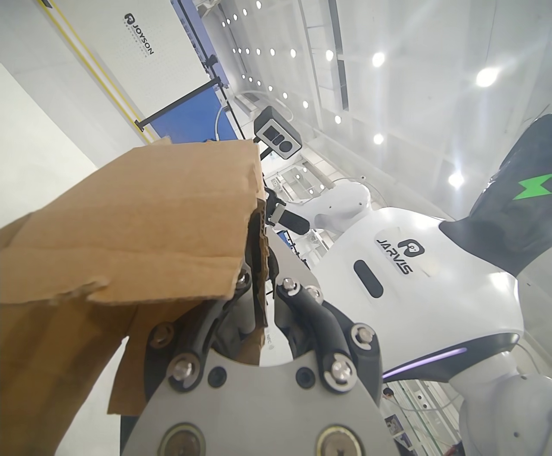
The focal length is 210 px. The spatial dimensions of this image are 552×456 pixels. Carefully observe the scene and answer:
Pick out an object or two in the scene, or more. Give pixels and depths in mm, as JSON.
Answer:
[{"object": "carton", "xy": [142, 220], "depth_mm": 75}]

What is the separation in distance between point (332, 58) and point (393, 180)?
296.1 centimetres

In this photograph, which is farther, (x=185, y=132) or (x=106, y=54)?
(x=185, y=132)

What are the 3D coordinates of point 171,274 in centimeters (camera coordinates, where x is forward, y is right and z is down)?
(6.0, -2.7, 1.3)

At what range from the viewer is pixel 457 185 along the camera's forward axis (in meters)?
3.64

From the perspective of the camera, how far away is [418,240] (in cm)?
30.8

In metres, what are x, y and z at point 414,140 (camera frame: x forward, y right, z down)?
(3.895, 2.950, -1.781)

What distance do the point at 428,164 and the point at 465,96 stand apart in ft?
4.19

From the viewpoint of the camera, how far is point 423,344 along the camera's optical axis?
26.1 centimetres

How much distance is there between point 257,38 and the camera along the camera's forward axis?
17.802 ft

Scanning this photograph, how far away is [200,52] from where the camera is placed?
2312 millimetres

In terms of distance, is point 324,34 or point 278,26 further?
point 278,26

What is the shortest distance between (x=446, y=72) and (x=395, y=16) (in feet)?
3.97

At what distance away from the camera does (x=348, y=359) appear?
0.06m

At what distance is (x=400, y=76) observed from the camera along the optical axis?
3.46 meters

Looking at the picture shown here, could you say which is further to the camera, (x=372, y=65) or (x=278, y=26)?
(x=278, y=26)

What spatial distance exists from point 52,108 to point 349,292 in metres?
2.10

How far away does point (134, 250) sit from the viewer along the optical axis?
0.07 metres
